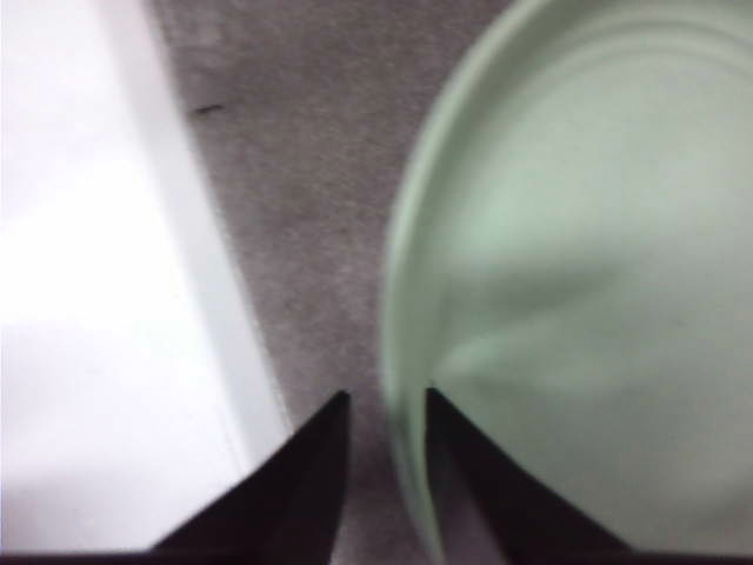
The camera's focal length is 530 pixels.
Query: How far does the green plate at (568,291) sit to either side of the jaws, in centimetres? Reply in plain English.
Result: The horizontal offset in the image from the tool tip to the green plate at (568,291) is 5.1cm to the right.
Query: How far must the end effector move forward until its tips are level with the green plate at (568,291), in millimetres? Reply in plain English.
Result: Only counting the approach direction, the green plate at (568,291) is forward of the fingertip plane by 36mm.
